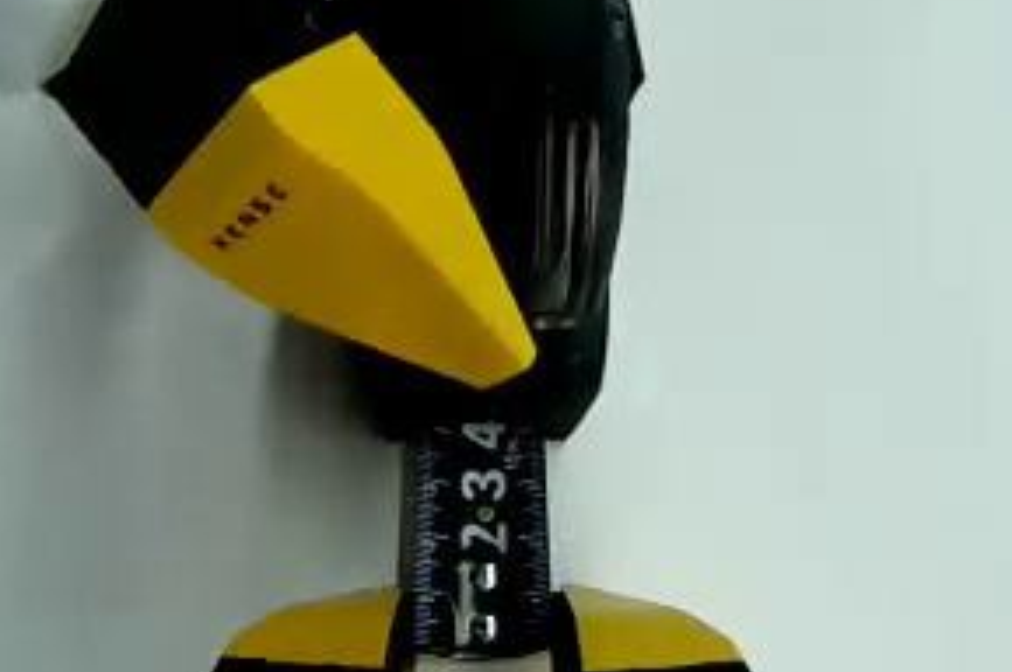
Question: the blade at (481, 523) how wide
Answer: Roughly 23 mm.

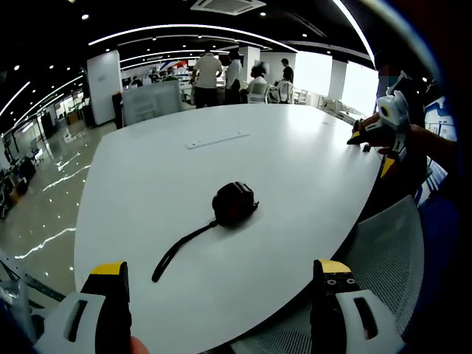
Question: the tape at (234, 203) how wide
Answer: Roughly 93 mm.

